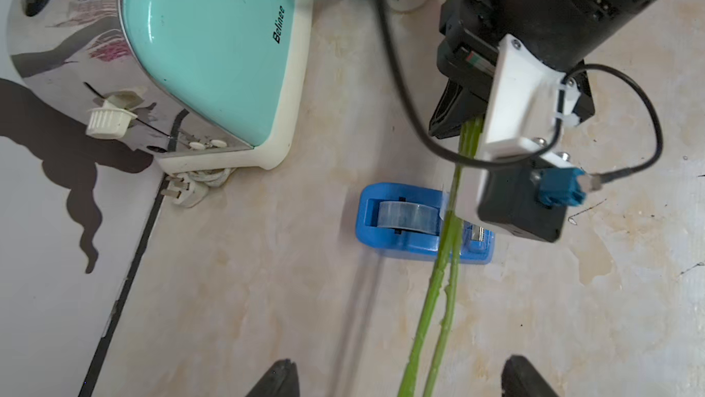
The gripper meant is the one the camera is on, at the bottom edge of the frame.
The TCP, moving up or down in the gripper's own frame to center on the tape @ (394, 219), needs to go 6 cm down.
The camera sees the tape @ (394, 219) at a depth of 27 cm.
